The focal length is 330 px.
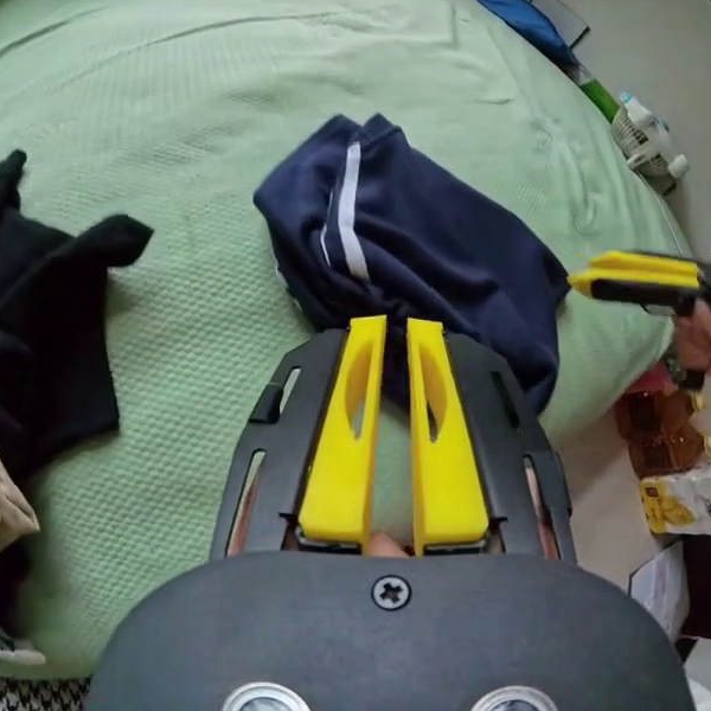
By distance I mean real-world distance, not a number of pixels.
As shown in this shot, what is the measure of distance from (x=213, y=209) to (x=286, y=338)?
0.15 meters

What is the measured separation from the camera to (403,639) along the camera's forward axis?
0.04m

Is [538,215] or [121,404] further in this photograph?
[538,215]

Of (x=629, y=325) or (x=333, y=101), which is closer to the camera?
(x=333, y=101)

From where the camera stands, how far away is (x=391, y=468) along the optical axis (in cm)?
28.1

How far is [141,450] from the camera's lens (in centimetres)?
23.7

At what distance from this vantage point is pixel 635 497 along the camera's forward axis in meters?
1.09

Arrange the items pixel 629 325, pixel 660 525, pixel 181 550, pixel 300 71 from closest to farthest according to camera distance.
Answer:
pixel 181 550 → pixel 300 71 → pixel 629 325 → pixel 660 525

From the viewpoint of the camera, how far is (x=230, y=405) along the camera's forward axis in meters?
0.27

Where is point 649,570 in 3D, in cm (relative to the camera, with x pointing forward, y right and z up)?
(101.5, 141.9, -111.5)

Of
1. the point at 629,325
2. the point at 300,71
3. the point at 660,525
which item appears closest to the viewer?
the point at 300,71

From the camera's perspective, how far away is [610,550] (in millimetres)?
987

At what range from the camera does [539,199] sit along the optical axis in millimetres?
431

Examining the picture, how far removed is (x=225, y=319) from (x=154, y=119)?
0.881ft

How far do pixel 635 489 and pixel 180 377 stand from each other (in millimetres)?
1755

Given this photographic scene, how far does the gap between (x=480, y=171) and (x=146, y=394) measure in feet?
1.59

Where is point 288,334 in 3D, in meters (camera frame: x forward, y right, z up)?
(0.294, -0.060, 0.018)

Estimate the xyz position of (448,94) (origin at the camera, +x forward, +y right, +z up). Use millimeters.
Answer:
(453, 150, 455)

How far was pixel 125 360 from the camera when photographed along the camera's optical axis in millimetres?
246

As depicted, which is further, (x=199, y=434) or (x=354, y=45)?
(x=354, y=45)

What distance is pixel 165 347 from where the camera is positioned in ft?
0.85

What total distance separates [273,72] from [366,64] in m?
0.17

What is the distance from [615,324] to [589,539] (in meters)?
1.06
